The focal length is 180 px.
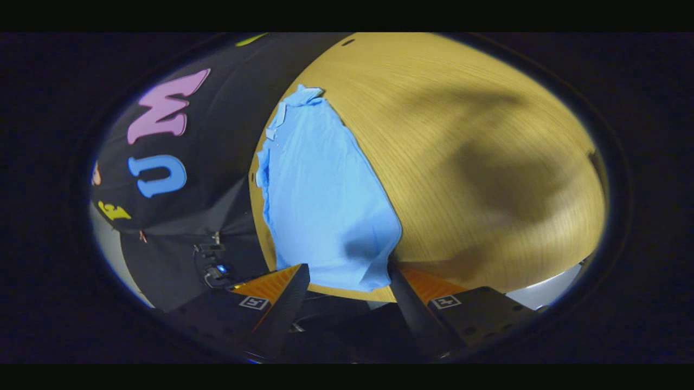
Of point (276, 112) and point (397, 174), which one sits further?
point (276, 112)

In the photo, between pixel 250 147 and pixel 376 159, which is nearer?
pixel 376 159

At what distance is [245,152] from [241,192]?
0.247m

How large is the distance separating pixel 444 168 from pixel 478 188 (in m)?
0.037

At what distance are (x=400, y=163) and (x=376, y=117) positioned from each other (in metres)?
0.078

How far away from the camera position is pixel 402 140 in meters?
0.166

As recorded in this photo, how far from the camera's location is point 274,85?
1.547ft

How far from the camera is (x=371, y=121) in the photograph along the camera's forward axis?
197mm

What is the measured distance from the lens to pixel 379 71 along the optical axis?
0.588 feet

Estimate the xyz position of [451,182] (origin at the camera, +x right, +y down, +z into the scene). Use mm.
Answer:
(90, -16, 130)

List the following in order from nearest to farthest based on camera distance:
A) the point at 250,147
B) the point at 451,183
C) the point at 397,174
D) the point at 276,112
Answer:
the point at 451,183 < the point at 397,174 < the point at 276,112 < the point at 250,147

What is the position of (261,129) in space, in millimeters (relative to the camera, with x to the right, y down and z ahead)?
(-384, -351, 645)

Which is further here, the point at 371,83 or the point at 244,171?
the point at 244,171

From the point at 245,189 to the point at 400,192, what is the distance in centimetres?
86.8

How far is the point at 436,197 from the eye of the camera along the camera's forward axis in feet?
0.467

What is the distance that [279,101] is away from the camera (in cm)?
55.4

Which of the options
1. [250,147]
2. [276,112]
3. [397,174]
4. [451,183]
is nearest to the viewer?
[451,183]

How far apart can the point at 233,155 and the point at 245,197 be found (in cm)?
27.2

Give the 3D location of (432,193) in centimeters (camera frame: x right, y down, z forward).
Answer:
(7.8, -0.6, 14.5)

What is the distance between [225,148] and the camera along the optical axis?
0.583 m

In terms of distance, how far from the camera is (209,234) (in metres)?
0.760

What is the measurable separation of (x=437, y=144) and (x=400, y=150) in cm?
4.2

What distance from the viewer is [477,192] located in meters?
0.112
